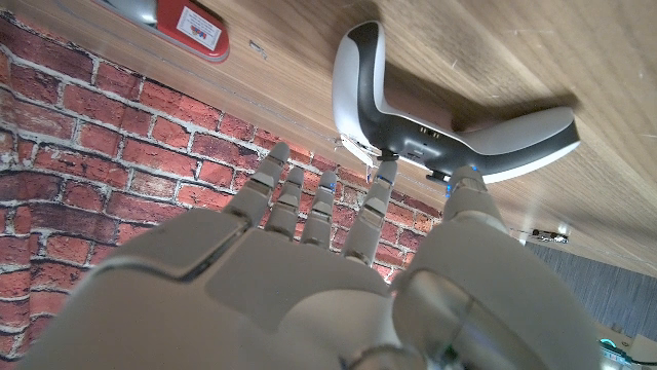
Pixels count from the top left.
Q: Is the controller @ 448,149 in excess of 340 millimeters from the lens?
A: No.
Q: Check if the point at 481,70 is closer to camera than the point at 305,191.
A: Yes.
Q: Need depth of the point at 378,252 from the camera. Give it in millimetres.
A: Approx. 779 millimeters.
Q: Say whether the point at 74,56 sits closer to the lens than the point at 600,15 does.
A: No.
